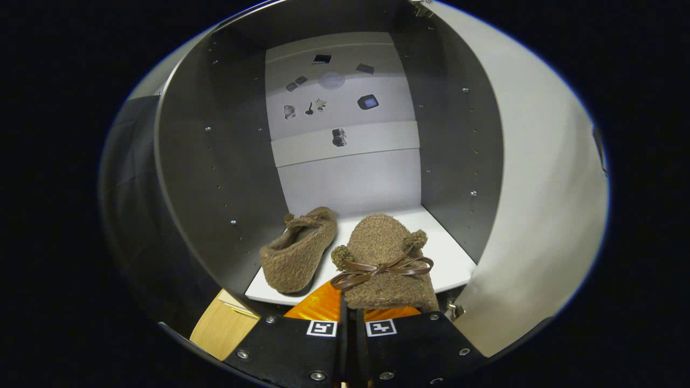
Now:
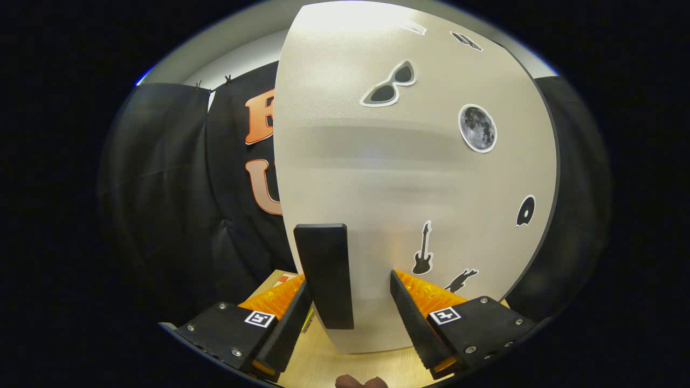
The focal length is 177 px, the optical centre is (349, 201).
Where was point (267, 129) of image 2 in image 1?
hidden
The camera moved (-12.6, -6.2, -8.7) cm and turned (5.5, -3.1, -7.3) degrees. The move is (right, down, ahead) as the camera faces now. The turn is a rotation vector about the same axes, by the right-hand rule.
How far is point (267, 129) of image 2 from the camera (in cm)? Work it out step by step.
In image 1: hidden, so can't triangulate
Estimated depth ≈ 68.3 cm
